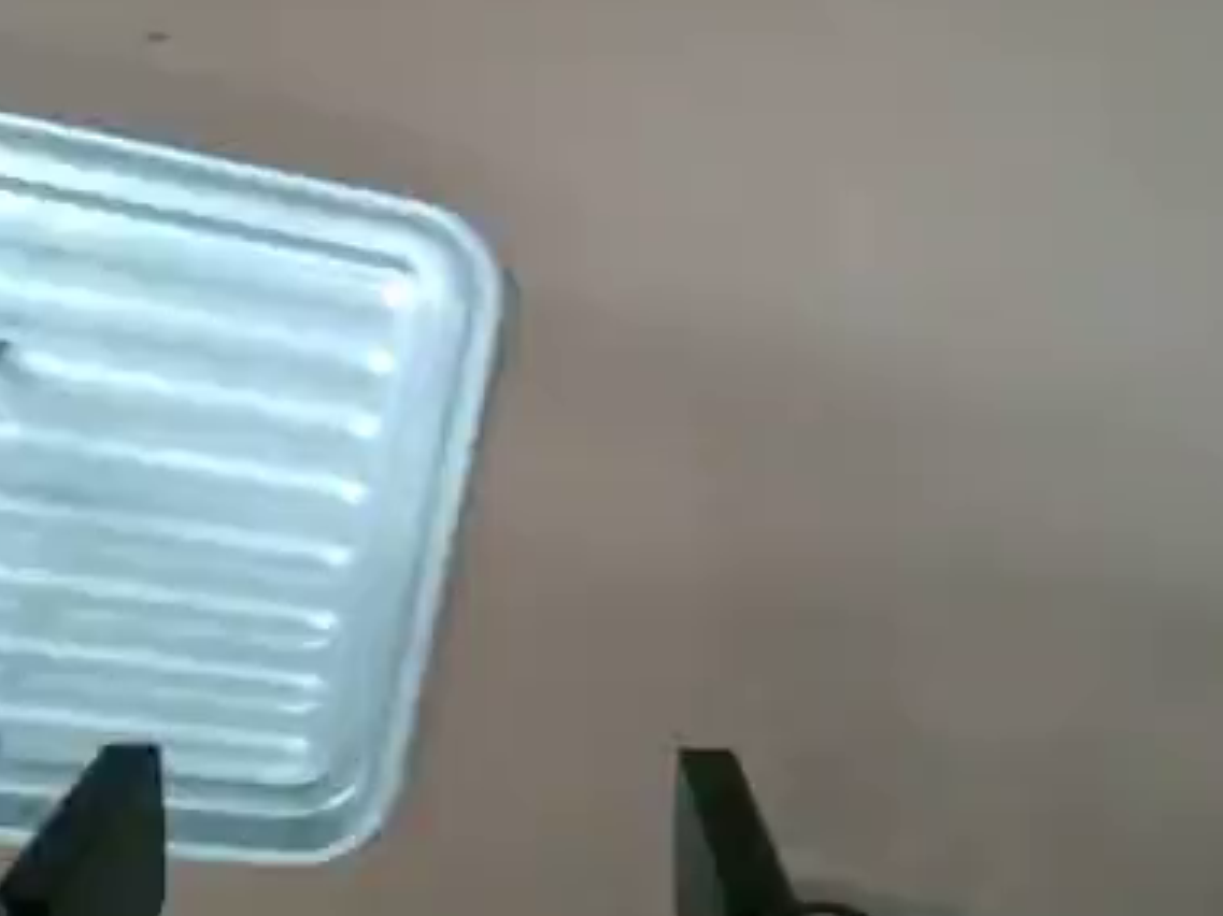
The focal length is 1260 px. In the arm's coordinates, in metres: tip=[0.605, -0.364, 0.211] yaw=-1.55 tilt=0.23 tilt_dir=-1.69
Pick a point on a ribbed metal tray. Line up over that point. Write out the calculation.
Ribbed metal tray: pixel (179, 530)
Going straight down, the gripper lands at: (304, 452)
Error right in the image ≈ -0.035 m
Error up in the image ≈ -0.021 m
Image right, in the arm's axes = (cos(yaw), sin(yaw)) = (cos(-1.55), sin(-1.55)) = (0.021, -1.000)
Image up, in the arm's axes = (-sin(yaw), cos(yaw)) = (1.000, 0.021)
Move = error right × image right + error up × image up = -0.035 × (0.021, -1.000) + (-0.021) × (1.000, 0.021) = (-0.022, 0.035) m
Target = tip + move = (0.605, -0.364) + (-0.022, 0.035) = (0.583, -0.329) m
Distance to move = √((-0.022)² + 0.035²) = 0.041 m
Lined up to begin with (within 0.02 m)? 0.041 ≥ 0.02, so no
